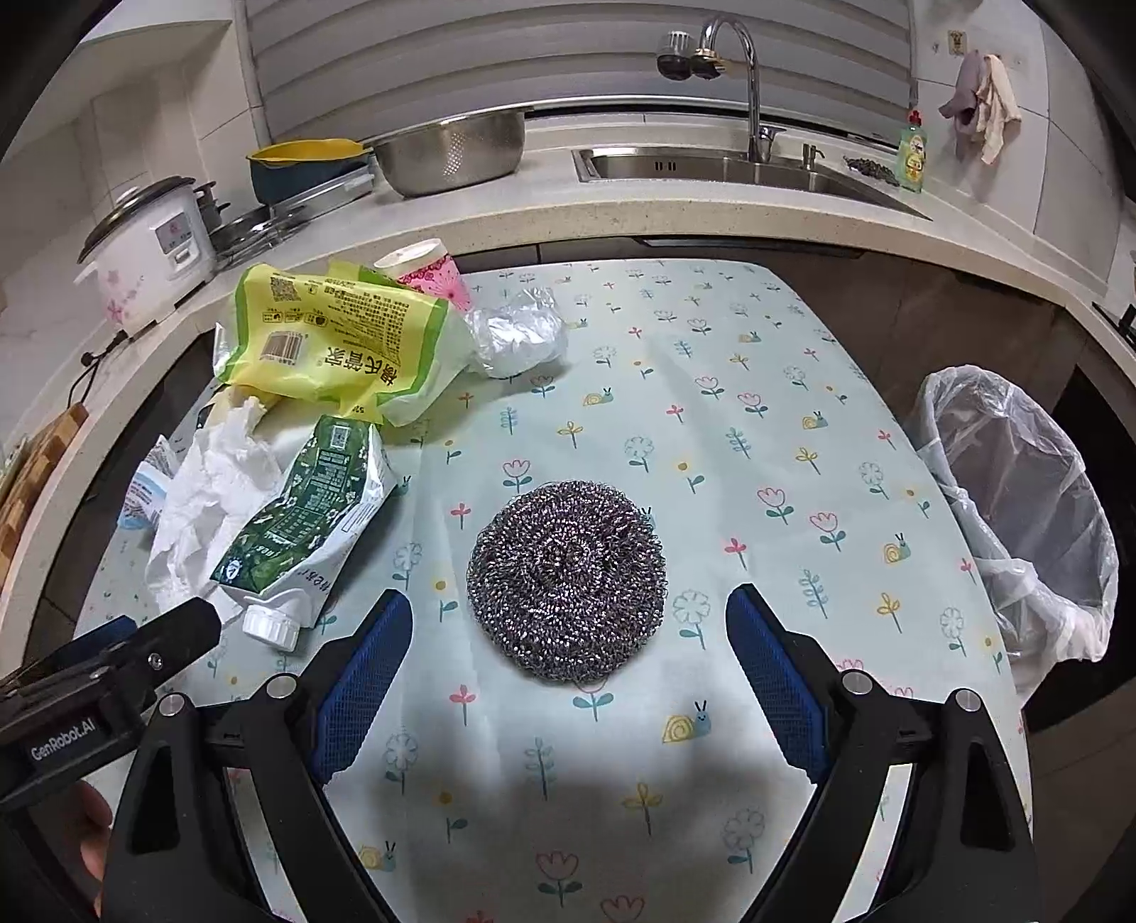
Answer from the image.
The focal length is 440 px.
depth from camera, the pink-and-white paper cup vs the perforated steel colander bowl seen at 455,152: closer
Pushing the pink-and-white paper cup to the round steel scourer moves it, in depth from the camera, closer
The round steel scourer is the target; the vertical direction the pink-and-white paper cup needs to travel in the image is down.
